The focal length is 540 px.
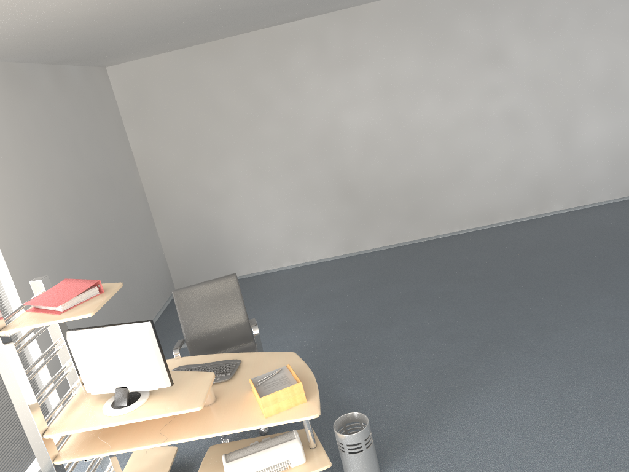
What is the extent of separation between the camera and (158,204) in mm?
7102

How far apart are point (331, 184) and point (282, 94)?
1.26 m

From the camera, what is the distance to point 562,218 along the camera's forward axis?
6.76 metres

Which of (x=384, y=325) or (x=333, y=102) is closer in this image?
(x=384, y=325)

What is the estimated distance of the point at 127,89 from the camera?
22.0 feet

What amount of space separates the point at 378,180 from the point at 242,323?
3.48 metres

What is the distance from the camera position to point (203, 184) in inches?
276

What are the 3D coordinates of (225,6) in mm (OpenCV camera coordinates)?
(-717, -1853, 4400)

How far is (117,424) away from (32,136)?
3.12m

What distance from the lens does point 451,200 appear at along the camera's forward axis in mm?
6984

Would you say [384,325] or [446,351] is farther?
[384,325]

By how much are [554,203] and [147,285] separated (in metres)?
5.19

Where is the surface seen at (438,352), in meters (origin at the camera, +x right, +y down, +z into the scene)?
(1.00, 0.94, 4.38)

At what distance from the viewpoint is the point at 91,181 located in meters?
5.67

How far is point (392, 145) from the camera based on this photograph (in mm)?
6812

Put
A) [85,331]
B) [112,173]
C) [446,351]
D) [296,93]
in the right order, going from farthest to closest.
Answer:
[296,93] → [112,173] → [446,351] → [85,331]

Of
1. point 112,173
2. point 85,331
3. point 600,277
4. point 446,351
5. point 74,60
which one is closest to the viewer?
point 85,331

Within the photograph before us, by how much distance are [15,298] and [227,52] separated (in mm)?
3820

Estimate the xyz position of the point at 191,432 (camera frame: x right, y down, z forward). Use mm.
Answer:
(-618, 992, 2746)

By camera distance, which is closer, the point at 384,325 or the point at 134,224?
the point at 384,325

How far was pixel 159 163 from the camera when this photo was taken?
22.8 feet

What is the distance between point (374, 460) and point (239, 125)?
470 cm

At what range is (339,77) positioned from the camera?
21.7 ft
